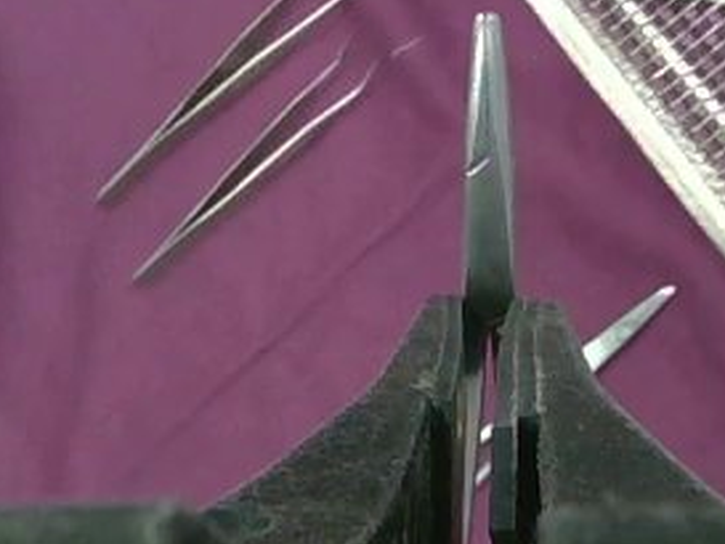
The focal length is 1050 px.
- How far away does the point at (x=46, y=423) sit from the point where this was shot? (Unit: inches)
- 15.5in, roughly.
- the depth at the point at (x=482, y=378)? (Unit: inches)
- I'd estimate 4.7in.
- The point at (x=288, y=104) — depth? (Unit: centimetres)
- Approximately 35.6cm.
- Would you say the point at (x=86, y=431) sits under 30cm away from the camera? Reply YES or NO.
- NO
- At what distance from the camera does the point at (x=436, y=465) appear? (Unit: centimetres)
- It's about 9.1cm away.
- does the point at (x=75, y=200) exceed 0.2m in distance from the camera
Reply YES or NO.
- YES
